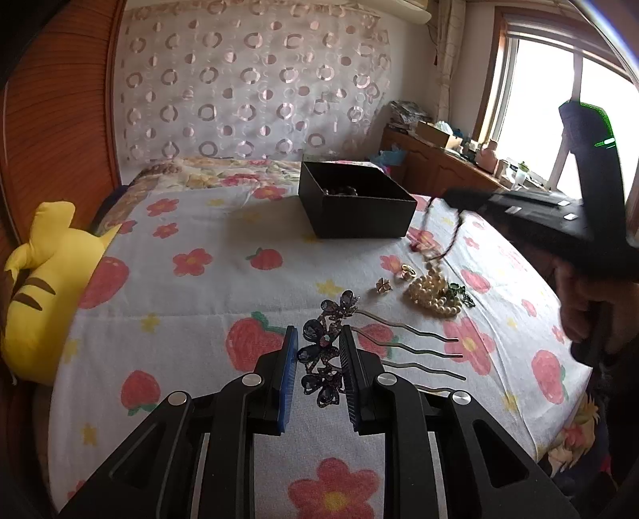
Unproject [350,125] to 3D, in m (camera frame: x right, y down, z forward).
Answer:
(0.278, -1.297, 1.904)

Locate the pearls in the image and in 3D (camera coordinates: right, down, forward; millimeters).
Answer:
(433,294), at (121, 24, 239)

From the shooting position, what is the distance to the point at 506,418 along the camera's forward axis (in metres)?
0.138

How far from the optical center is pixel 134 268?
208 millimetres

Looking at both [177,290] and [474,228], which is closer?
[177,290]

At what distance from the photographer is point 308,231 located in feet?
0.985

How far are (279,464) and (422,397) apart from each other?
103 mm

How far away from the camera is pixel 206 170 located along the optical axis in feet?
3.518

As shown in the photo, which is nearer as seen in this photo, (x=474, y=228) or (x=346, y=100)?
(x=474, y=228)

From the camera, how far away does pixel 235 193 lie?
35.5cm

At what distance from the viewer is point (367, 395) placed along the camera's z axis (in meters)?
0.074

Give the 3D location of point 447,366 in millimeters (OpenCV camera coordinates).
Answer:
(110, 81, 180)

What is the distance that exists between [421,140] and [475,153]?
1.490ft

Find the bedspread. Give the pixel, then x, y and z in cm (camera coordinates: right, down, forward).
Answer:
(208, 296), at (-9.8, 2.2, 20.1)

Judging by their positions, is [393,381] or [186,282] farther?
[186,282]

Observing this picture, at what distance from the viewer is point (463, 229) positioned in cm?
39.4

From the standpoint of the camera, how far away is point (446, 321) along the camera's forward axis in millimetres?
219

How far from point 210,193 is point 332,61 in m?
1.971

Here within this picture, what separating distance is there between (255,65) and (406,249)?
196.7 cm
